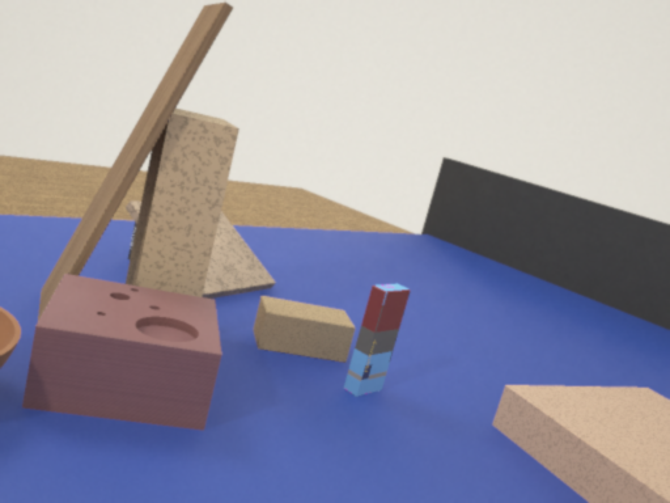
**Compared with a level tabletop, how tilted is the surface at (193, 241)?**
90°

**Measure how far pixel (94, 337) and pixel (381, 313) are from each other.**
174 mm

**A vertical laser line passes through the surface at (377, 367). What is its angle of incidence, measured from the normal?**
90°

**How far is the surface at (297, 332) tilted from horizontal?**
90°

